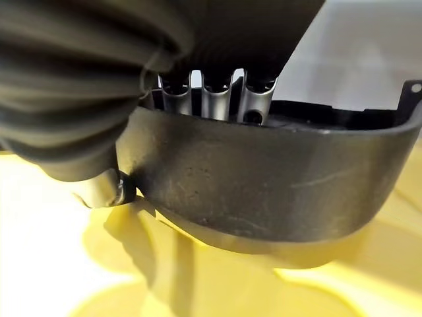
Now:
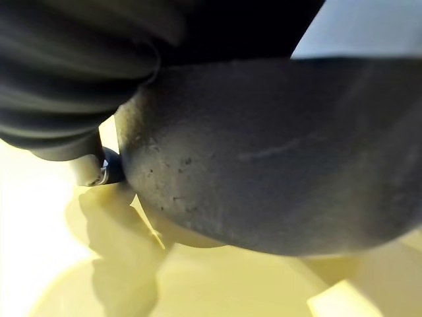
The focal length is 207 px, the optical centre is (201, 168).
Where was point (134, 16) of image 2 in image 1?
on the gripper
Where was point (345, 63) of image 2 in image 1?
moved
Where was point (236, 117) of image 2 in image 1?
moved
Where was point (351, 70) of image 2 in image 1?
moved
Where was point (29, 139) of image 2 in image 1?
on the gripper
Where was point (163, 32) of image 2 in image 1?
on the gripper
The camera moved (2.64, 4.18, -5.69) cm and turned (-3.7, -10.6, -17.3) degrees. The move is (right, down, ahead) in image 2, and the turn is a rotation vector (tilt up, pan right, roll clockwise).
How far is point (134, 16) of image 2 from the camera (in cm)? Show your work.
In image 1: it moves with the camera, so can't triangulate
Estimated depth ≈ 5.4 cm
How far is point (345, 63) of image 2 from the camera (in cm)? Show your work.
In image 1: it moved, so can't triangulate
Estimated depth ≈ 6.7 cm
